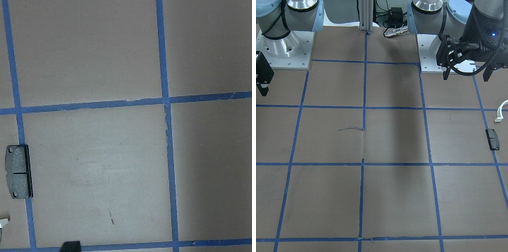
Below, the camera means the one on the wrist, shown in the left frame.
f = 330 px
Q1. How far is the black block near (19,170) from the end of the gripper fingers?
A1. 438 mm

